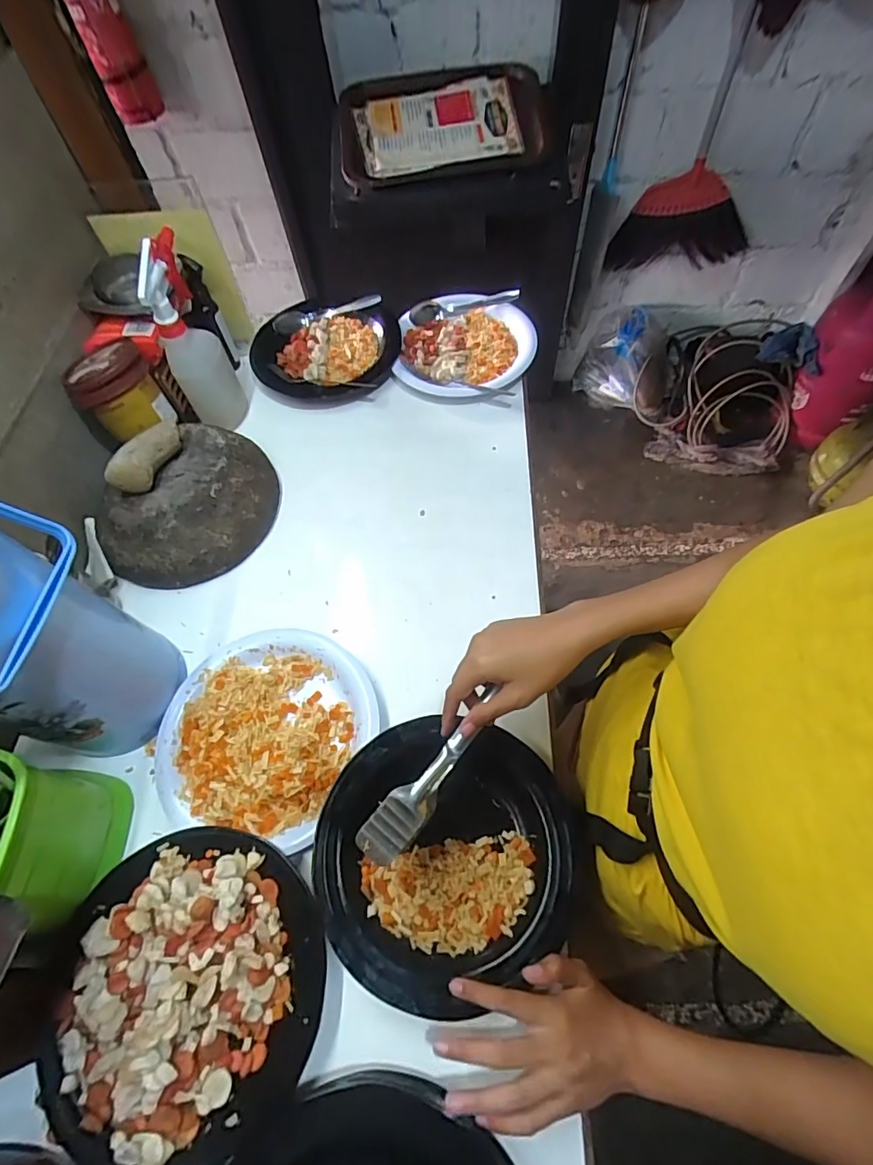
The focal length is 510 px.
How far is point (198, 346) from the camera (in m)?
0.632
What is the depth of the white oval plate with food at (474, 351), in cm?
77.0
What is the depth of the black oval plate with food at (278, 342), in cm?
78.4
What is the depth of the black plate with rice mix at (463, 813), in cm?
45.1
